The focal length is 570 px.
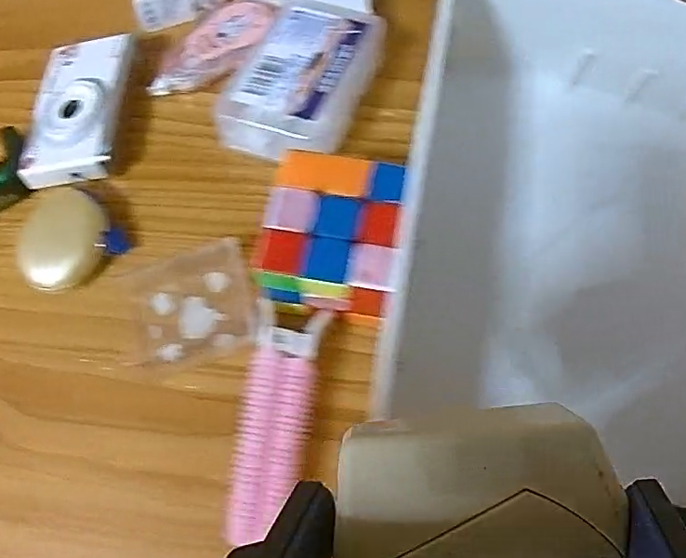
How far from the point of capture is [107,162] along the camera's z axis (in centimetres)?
28.0

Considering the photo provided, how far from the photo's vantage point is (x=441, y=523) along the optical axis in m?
0.097

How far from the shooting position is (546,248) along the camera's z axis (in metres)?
0.275

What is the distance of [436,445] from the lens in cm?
10.1

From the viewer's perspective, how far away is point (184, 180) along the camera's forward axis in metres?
0.290

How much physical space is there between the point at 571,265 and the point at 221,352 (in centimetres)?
17.7

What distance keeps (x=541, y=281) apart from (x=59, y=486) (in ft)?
0.851

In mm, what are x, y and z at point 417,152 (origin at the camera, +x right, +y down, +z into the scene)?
(25, -45, 198)

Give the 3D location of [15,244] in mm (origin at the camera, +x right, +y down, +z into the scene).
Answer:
(-185, -24, 282)

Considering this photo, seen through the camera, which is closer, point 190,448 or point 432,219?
point 190,448

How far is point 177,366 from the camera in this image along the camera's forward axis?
0.847ft

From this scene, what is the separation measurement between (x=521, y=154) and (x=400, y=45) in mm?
100

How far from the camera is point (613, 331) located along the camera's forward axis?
26.0 cm

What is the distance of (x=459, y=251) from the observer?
0.275 meters

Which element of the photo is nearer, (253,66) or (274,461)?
(274,461)

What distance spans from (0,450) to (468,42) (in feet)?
1.067

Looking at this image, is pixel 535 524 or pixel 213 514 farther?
pixel 213 514

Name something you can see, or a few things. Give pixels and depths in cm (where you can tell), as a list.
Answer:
- colourful puzzle cube (331,232): 22.0 cm
- white bin (656,205): 28.3 cm
- gold oval case (59,239): 26.3 cm
- flat beige case (473,504): 9.7 cm
- clear paw-print case (193,304)
- clear plastic box (300,82)
